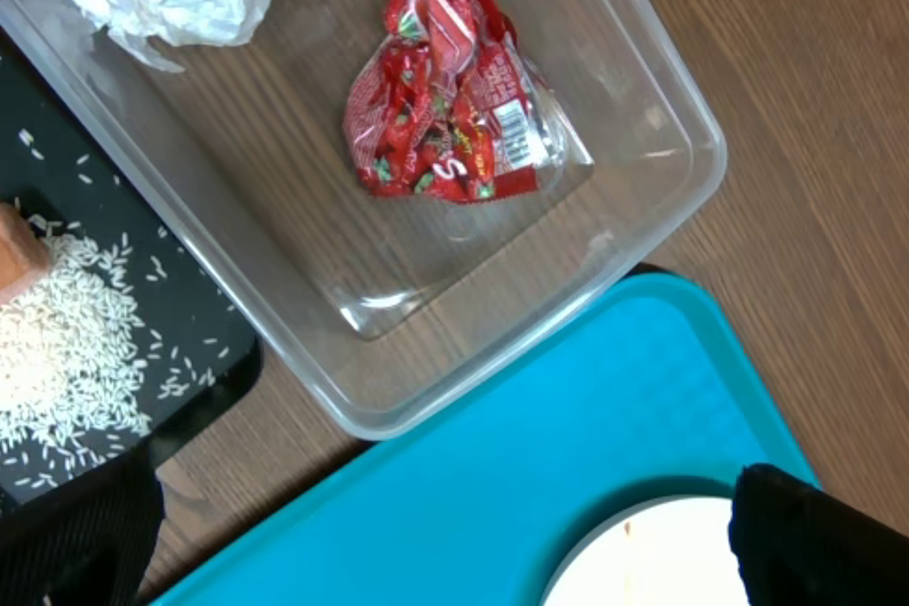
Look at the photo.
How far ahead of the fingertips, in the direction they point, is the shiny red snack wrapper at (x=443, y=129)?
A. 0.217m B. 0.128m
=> A. 0.217m
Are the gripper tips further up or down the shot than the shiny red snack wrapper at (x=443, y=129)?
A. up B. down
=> B. down
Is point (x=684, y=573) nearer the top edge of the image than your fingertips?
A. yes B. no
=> B. no
